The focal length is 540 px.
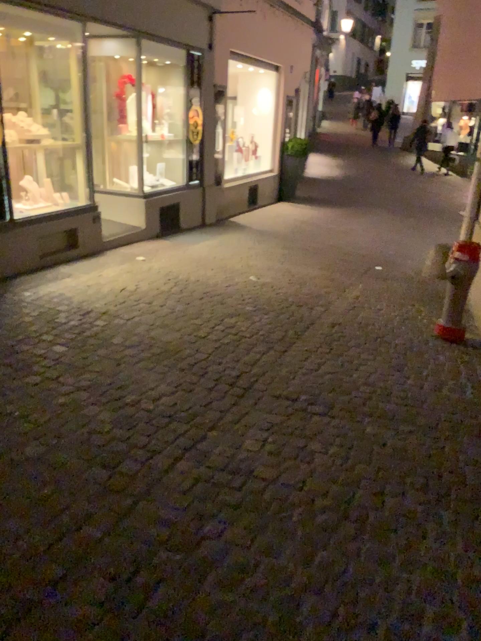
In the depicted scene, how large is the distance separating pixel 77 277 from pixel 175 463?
9.96 feet

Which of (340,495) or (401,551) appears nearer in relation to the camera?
(401,551)

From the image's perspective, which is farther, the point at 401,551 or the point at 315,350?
the point at 315,350

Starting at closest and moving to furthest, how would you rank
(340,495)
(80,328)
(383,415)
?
(340,495) → (383,415) → (80,328)

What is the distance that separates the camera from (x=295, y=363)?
142 inches

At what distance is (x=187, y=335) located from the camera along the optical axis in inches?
154

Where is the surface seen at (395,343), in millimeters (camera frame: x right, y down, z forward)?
(1180, 223, 4047)

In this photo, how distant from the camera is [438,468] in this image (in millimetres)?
2428

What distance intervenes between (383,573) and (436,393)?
5.41 feet

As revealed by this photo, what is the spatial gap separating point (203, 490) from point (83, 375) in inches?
49.1

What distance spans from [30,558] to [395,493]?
1420 mm

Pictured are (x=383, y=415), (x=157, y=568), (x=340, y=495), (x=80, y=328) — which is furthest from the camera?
(x=80, y=328)

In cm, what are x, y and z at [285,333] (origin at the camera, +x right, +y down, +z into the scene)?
(36, 15, 416)

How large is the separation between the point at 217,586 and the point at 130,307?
291 cm

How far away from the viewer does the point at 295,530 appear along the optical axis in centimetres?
198

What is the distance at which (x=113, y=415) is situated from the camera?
273 cm

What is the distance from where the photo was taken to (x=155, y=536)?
1928mm

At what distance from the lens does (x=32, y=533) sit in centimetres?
190

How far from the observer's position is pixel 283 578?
5.75 feet

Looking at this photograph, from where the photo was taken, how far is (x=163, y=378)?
3217 mm

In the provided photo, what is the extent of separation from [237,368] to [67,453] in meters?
1.35

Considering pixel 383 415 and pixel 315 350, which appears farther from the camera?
pixel 315 350

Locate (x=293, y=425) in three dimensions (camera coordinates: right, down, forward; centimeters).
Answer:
(28, 58, 279)
